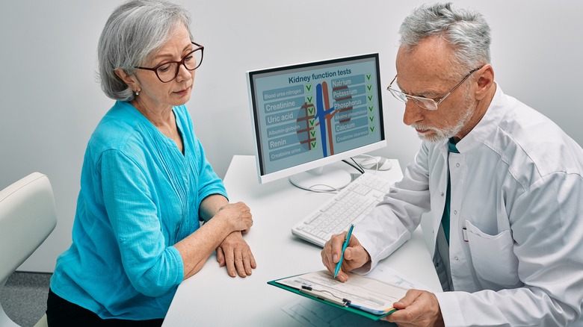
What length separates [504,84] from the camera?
208 centimetres

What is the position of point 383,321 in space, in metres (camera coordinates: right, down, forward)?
(0.22, 0.37, 1.19)

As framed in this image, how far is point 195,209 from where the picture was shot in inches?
64.8

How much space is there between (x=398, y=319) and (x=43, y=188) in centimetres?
111

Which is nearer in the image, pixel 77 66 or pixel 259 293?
pixel 259 293

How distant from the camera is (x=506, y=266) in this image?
1236mm

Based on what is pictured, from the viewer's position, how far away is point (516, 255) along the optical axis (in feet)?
3.95

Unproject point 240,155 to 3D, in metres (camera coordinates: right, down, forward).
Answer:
(-0.22, -0.03, 2.19)

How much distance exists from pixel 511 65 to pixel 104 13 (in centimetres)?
169

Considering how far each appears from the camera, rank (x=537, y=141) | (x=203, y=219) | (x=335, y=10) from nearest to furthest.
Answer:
(x=537, y=141) → (x=203, y=219) → (x=335, y=10)

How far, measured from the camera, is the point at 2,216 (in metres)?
1.33

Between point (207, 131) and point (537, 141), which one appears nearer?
point (537, 141)

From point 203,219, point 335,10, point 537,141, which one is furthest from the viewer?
point 335,10

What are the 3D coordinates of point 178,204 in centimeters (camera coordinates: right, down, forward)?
(-33, 12, 147)

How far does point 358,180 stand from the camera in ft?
5.93

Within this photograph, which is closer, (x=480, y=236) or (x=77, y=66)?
(x=480, y=236)

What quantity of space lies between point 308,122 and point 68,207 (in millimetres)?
1358

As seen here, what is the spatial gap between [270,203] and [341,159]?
329 mm

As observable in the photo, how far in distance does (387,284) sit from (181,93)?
2.57 feet

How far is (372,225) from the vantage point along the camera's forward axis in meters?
1.44

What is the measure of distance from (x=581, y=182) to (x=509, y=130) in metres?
0.20

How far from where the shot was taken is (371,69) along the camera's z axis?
6.21 ft

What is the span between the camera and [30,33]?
2.14 m
